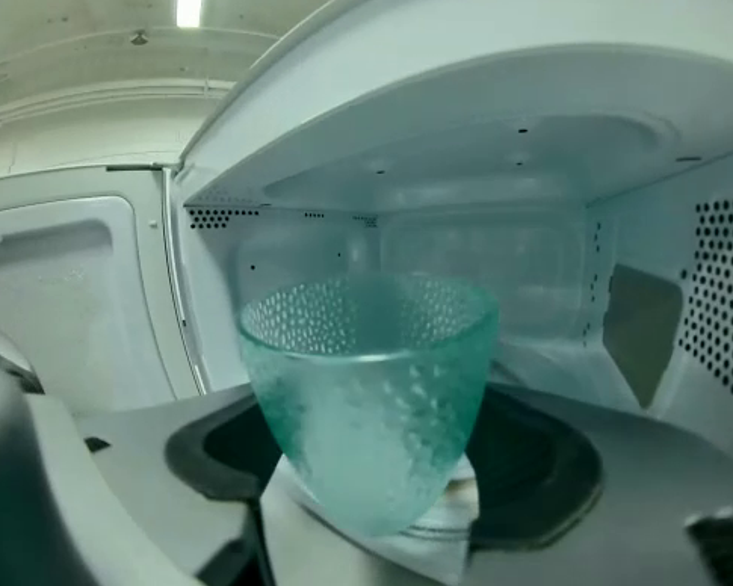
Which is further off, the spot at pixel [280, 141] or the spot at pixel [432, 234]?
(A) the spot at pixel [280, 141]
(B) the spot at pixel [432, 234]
B
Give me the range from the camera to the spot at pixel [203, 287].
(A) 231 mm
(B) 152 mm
B
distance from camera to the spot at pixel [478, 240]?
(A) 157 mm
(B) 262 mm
B
